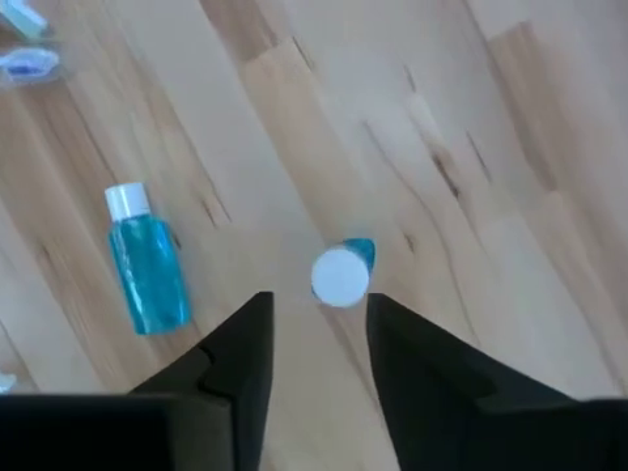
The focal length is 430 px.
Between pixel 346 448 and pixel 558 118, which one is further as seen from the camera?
pixel 346 448

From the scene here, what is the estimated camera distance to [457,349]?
0.076 metres

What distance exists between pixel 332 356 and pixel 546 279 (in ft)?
0.435

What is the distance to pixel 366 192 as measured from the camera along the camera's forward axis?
0.255 m

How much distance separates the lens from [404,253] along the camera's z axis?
0.845 feet

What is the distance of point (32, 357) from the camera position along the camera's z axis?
0.272 m

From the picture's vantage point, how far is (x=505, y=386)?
0.063 meters

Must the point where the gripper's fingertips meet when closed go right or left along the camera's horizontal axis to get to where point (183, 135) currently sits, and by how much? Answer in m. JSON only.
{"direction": "left", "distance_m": 0.081}

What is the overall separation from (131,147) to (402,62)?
0.170m

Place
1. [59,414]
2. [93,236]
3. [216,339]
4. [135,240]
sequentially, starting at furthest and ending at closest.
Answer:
[93,236]
[135,240]
[216,339]
[59,414]

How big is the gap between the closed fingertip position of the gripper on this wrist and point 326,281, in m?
0.059

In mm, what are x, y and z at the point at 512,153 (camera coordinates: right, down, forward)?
(112, -46, 250)

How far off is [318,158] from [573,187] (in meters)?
0.145

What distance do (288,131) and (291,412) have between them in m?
0.176

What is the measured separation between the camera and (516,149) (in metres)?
0.250

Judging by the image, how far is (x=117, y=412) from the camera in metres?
0.034

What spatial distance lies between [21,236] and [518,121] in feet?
1.032

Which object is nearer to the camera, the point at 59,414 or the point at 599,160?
the point at 59,414

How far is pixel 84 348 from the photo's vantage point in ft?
0.886

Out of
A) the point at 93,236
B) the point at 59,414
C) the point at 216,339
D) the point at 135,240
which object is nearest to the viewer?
the point at 59,414

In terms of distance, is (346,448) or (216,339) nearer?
(216,339)

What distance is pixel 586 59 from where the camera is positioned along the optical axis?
24.4 centimetres

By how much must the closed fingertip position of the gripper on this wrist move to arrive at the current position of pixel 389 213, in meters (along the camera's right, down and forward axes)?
(0.042, -0.032, 0.146)

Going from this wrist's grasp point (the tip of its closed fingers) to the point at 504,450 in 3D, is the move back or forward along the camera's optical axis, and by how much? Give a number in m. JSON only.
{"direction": "back", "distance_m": 0.057}

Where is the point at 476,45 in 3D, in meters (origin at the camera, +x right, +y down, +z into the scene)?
(0.091, -0.106, 0.245)

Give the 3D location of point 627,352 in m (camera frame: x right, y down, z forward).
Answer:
(0.181, 0.068, 0.259)

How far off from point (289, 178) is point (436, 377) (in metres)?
0.198
